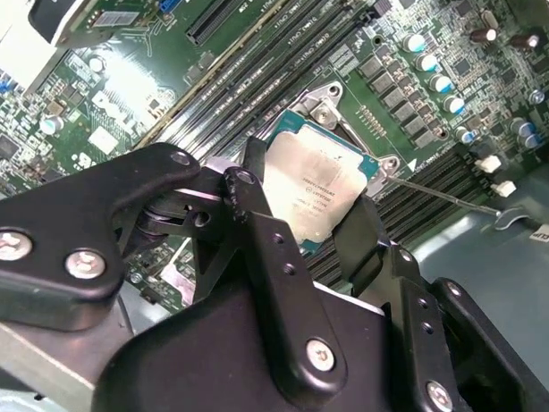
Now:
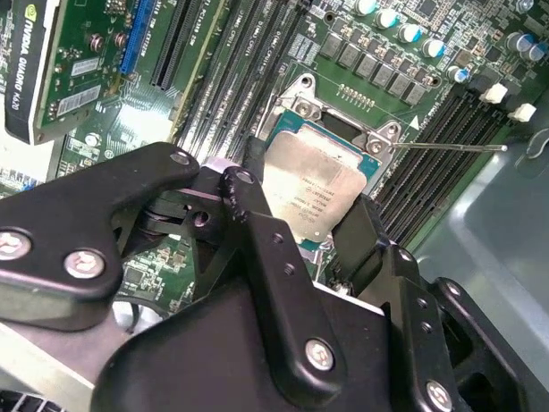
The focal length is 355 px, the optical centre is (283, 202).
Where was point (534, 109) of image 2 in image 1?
[514, 188]
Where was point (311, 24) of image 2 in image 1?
[359, 40]
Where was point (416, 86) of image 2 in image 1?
[428, 132]
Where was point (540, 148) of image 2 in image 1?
[507, 223]
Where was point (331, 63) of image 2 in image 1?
[362, 83]
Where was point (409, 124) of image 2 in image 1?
[407, 164]
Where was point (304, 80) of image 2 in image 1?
[332, 89]
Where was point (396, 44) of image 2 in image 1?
[424, 88]
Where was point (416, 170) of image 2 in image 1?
[397, 206]
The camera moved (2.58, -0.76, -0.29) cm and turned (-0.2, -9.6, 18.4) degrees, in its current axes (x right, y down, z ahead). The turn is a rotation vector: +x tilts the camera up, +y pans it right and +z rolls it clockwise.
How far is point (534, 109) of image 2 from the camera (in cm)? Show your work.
Same point in image 1: (514, 188)
Lens distortion: small
Corrected for the turn = (514, 188) rotated by (0.2, 9.6, -18.4) degrees = (589, 92)
Shift in x = 589 - 534 = 55 px
Pixels from centre = 589 - 283 = 306 px
Depth = (focal length · move right - pixels from centre · move ahead) / shift = (355 · 2.58 - 306 · (-0.29)) / 55 = (915.9 - (-88.74)) / 55 = 1004.64 / 55 = 18.3 cm
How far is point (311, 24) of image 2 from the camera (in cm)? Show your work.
Same point in image 1: (359, 40)
Lens distortion: small
Corrected for the turn = (359, 40) rotated by (0.2, 9.6, -18.4) degrees = (364, 6)
Shift in x = 364 - 311 = 53 px
Pixels from centre = 364 - 283 = 81 px
Depth = (focal length · move right - pixels from centre · move ahead) / shift = (355 · 2.58 - 81 · (-0.29)) / 53 = (915.9 - (-23.49)) / 53 = 939.39 / 53 = 17.7 cm
